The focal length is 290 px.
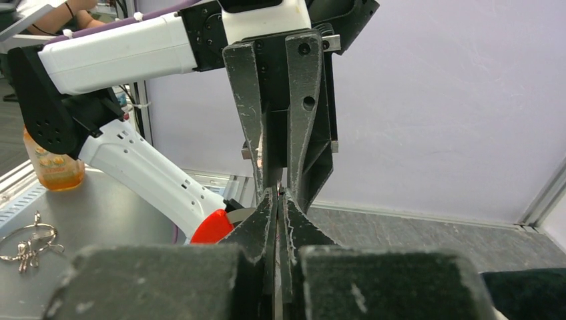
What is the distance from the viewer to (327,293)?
1.20 inches

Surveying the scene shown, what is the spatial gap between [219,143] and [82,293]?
69.4 centimetres

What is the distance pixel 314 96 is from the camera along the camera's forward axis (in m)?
0.177

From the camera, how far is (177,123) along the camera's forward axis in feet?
2.252

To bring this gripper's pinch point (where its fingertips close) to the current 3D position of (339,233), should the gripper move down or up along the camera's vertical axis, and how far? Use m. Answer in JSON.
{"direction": "down", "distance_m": 0.140}

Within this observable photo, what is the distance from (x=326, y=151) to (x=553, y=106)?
69.6 centimetres

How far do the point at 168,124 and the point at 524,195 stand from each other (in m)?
0.918

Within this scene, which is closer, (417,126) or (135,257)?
(135,257)

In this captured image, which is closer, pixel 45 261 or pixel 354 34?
pixel 354 34

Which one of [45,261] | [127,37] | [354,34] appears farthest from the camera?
[45,261]

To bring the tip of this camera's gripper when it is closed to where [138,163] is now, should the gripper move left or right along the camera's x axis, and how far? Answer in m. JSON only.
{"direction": "left", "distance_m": 0.181}

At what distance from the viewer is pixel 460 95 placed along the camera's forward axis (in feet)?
2.037

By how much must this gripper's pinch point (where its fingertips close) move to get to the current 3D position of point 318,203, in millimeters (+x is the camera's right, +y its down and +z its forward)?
(93, 89, 563)

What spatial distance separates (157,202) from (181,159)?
0.371 m

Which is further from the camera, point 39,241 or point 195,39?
point 39,241

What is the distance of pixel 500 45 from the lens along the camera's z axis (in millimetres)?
566

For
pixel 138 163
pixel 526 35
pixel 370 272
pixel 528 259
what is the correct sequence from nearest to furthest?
pixel 370 272 → pixel 138 163 → pixel 526 35 → pixel 528 259

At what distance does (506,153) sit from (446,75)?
0.864ft

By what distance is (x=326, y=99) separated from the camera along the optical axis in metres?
0.195

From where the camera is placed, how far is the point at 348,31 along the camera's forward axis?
0.244 meters

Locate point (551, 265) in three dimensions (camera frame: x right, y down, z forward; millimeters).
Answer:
(578, 223, 614)

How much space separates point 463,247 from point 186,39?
0.681 meters

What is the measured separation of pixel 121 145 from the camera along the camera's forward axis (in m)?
0.361

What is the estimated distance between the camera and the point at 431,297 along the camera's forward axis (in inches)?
1.19

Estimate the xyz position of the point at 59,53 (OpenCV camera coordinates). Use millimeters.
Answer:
(-230, -111, 297)

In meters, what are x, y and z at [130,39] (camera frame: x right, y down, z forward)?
(-0.147, -0.118, 0.279)

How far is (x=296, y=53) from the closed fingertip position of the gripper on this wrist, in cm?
8.6
